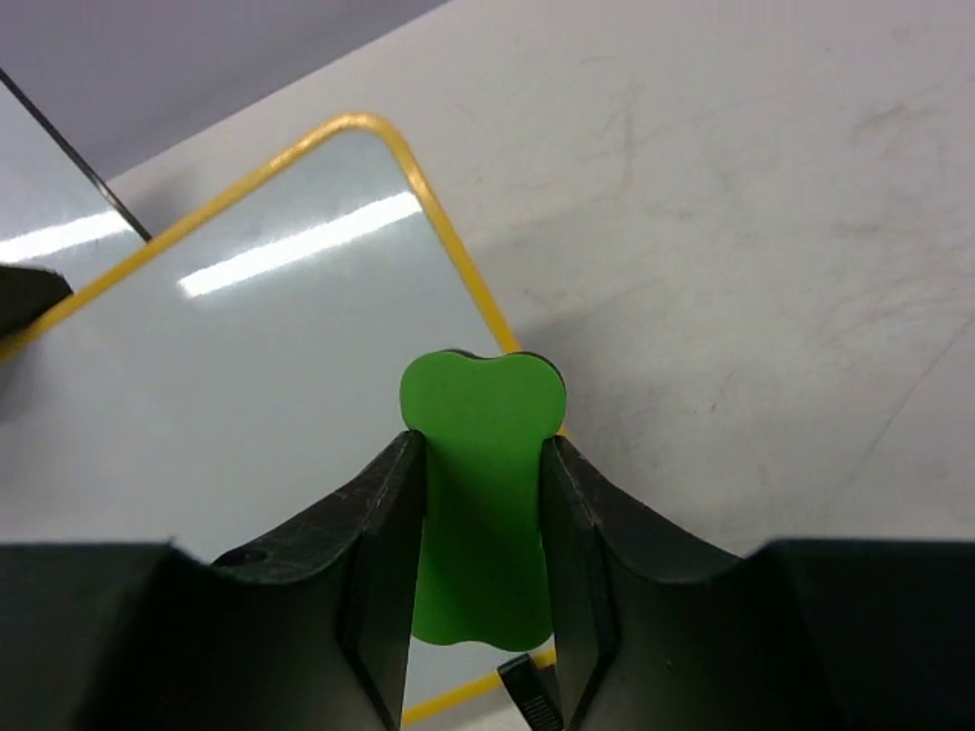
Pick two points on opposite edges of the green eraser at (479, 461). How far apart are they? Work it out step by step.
True size ≈ 6.8 cm
Edges: (472, 640), (484, 358)
Size in the image = √((484 − 472)² + (640 − 358)²) = 282 px
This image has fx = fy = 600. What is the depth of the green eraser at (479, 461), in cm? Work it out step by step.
Depth = focal length × true size / size in the image = 600 × 6.8 / 282 = 14.5 cm
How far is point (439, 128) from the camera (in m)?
0.429
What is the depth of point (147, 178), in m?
0.585
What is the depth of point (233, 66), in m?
0.571
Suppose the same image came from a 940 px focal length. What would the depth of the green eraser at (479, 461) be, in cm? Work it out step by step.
Depth = focal length × true size / size in the image = 940 × 6.8 / 282 = 22.7 cm
